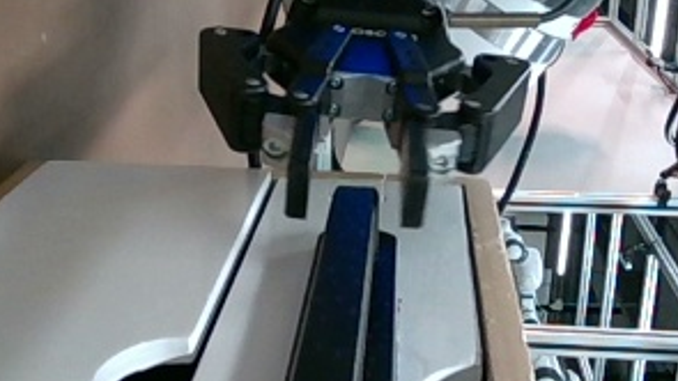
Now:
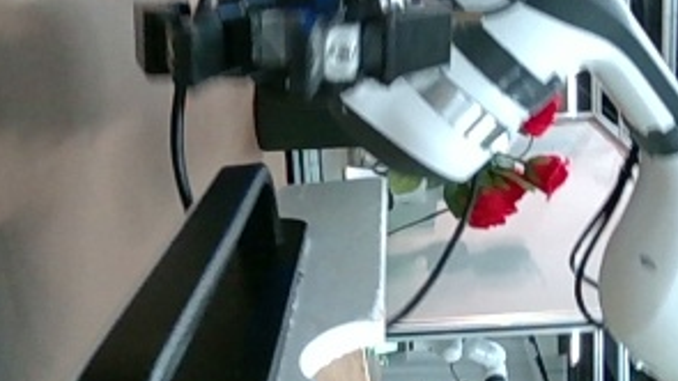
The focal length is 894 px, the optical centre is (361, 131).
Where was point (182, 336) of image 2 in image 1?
moved
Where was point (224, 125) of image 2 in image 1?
out of view
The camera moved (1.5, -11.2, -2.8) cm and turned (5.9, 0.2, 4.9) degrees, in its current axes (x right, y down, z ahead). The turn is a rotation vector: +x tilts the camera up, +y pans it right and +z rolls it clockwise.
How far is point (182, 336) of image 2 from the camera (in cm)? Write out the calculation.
Same point in image 1: it moved, so can't triangulate
Depth by eye: about 16.5 cm
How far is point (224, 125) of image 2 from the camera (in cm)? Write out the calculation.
Same point in image 1: out of view, so can't triangulate
Depth by eye: about 95.1 cm
